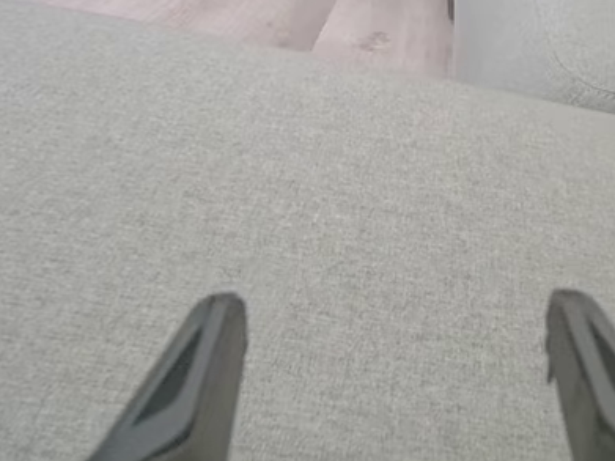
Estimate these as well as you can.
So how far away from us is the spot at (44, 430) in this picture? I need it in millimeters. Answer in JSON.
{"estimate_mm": 199}
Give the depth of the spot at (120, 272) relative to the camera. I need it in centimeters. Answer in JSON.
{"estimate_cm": 25.0}
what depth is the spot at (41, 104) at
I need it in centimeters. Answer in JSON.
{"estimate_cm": 34.3}
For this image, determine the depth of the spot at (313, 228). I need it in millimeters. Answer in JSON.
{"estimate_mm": 280}
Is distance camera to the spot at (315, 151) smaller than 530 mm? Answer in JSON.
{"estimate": true}
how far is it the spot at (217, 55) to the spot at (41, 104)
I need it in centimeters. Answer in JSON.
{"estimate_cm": 11.8}
